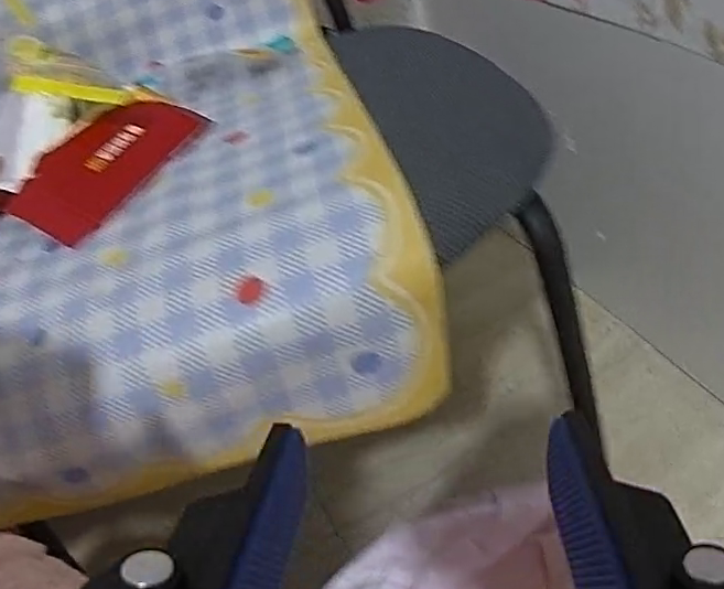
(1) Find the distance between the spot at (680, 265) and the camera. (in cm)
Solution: ~68.5 centimeters
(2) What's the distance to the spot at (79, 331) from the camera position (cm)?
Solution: ~33.2 centimeters
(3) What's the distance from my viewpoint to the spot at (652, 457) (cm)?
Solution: ~70.1 centimeters
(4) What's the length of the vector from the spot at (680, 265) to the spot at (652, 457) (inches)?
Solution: ~8.6 inches
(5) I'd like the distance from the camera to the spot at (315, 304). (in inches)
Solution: ~12.8 inches
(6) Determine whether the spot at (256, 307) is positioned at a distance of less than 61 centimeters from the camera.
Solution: yes
